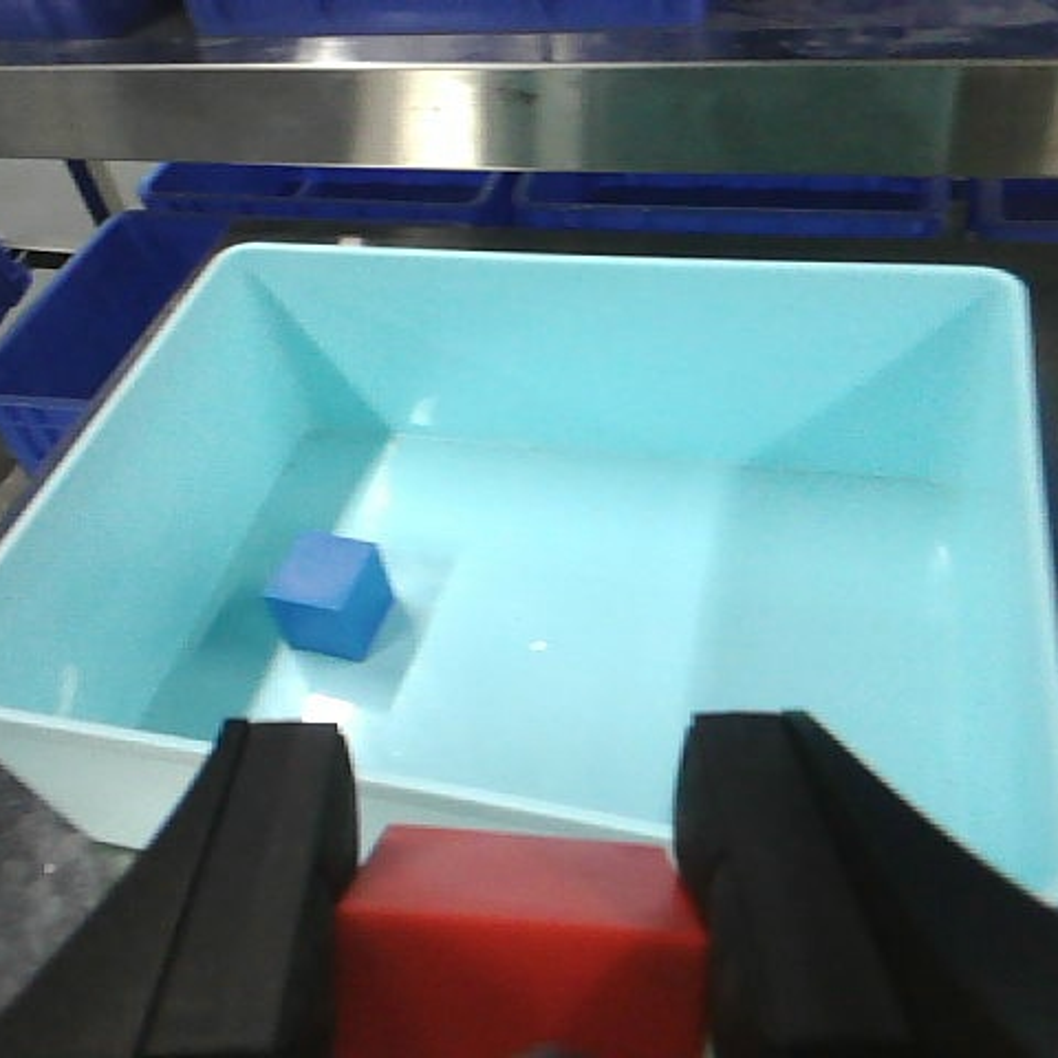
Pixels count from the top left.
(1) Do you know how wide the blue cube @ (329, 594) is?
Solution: 52 mm
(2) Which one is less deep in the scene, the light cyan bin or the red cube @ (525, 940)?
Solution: The red cube
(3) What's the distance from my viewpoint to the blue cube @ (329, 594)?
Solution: 408 mm
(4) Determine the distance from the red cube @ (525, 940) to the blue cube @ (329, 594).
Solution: 322 mm
